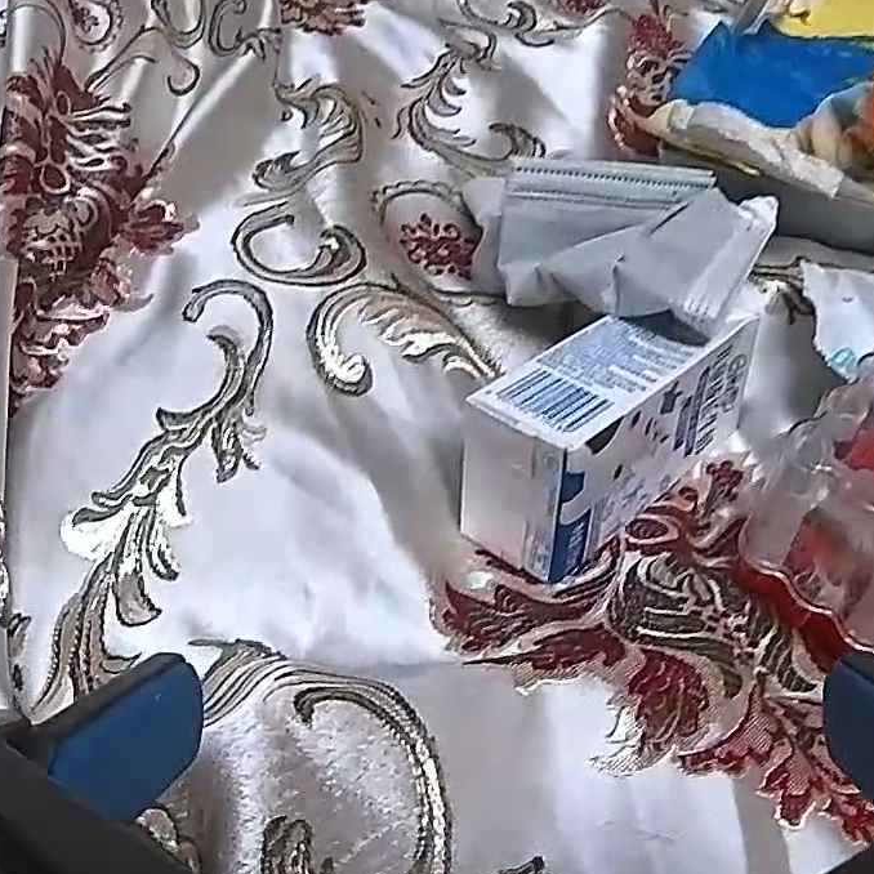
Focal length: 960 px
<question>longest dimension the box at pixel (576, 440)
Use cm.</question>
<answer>About 9.7 centimeters.</answer>
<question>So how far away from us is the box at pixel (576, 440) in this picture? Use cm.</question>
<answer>About 25.8 centimeters.</answer>
